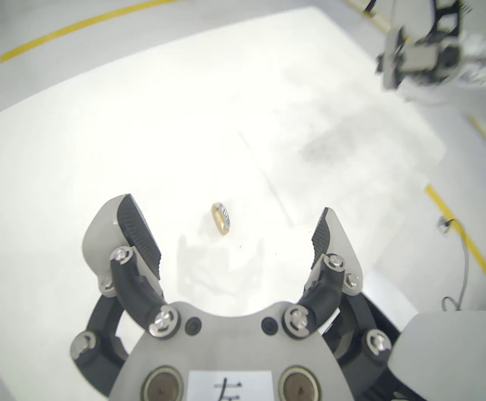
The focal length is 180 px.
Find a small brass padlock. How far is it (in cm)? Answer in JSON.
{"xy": [220, 217], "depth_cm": 27.0}
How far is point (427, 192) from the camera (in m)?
0.409
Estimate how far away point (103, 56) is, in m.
1.137
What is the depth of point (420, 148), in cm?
44.0
